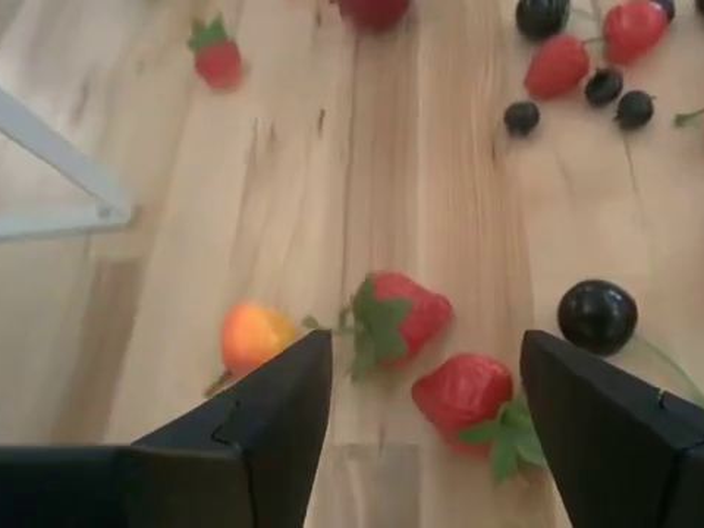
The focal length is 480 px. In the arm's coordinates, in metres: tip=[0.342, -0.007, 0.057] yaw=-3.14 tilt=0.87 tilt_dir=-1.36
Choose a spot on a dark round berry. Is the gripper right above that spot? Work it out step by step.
Dark round berry: at (605, 82)
Going straight down, the gripper lands at: (457, 392)
Error right in the picture ≈ 0.069 m
Error up in the picture ≈ 0.129 m
Picture right, in the arm's axes = (cos(yaw), sin(yaw)) = (cos(-3.14), sin(-3.14)) = (-1.000, -0.002)
Picture up, in the arm's axes = (-sin(yaw), cos(yaw)) = (0.002, -1.000)
Move = error right × picture right + error up × picture up = 0.069 × (-1.000, -0.002) + 0.129 × (0.002, -1.000) = (-0.069, -0.129) m
Goal = tip + move = (0.342, -0.007) + (-0.069, -0.129) = (0.273, -0.136) m
Distance to move = √((-0.069)² + (-0.129)²) = 0.146 m
Lined up (within 0.02 m)? 0.146 ≥ 0.02, so no
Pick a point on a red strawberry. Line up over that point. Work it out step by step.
Red strawberry: at (559, 66)
Going straight down, the gripper lands at: (457, 392)
Error right in the picture ≈ 0.052 m
Error up in the picture ≈ 0.136 m
Picture right, in the arm's axes = (cos(yaw), sin(yaw)) = (cos(-3.14), sin(-3.14)) = (-1.000, -0.002)
Picture up, in the arm's axes = (-sin(yaw), cos(yaw)) = (0.002, -1.000)
Move = error right × picture right + error up × picture up = 0.052 × (-1.000, -0.002) + 0.136 × (0.002, -1.000) = (-0.052, -0.136) m
Goal = tip + move = (0.342, -0.007) + (-0.052, -0.136) = (0.290, -0.143) m
Distance to move = √((-0.052)² + (-0.136)²) = 0.146 m
Lined up already (within 0.02 m)? 0.146 ≥ 0.02, so no
